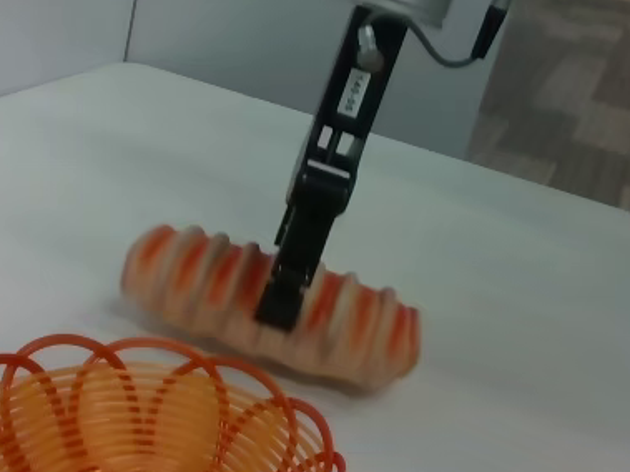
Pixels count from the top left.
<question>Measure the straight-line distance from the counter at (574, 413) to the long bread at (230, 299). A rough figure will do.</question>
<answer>~0.17 m</answer>
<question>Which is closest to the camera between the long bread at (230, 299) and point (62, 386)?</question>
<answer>Point (62, 386)</answer>
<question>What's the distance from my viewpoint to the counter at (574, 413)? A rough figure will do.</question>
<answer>~0.49 m</answer>
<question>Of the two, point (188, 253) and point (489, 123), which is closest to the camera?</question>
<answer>Point (188, 253)</answer>
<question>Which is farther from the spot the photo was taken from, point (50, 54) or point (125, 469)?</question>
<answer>Point (50, 54)</answer>
